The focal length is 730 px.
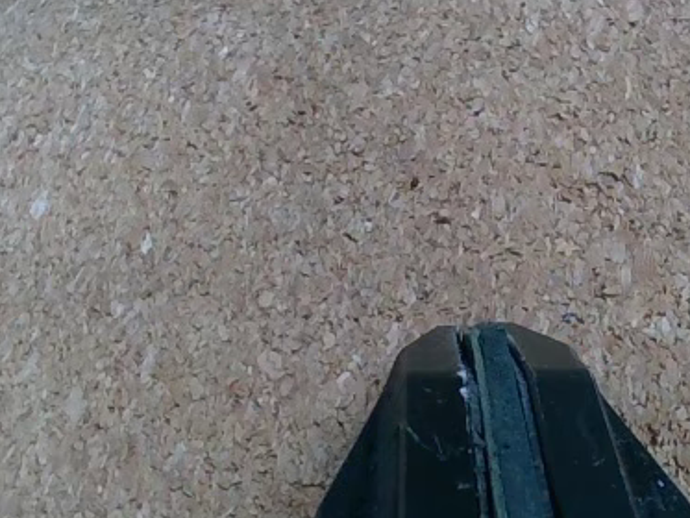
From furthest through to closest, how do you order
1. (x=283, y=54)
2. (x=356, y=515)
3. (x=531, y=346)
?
(x=283, y=54) → (x=531, y=346) → (x=356, y=515)

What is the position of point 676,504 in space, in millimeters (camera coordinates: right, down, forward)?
(30, 23, 63)

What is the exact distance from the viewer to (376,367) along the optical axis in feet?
0.361

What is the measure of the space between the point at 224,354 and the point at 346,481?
0.050 m

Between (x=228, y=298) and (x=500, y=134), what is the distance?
5.2 cm

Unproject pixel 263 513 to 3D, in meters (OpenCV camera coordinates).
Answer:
(-0.012, 0.037, 0.106)

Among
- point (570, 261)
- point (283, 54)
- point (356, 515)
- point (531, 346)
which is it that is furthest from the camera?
point (283, 54)

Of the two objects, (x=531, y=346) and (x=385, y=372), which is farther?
(x=385, y=372)

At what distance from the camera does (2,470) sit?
4.73 inches

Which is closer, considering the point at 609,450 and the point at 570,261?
the point at 609,450

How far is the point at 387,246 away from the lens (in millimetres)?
117

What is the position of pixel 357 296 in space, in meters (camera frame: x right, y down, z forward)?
(0.002, 0.006, 0.115)

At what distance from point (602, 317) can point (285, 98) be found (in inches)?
2.63

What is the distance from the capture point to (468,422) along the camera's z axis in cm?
6.8

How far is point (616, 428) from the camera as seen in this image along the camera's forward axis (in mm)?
75

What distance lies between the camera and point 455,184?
11.8 centimetres

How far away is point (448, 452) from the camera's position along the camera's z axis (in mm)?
65

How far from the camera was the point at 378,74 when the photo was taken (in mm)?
129

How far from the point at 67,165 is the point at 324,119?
0.162 feet

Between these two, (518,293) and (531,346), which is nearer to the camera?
(531,346)

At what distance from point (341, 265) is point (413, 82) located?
0.115 feet

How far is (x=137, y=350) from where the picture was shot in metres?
0.122
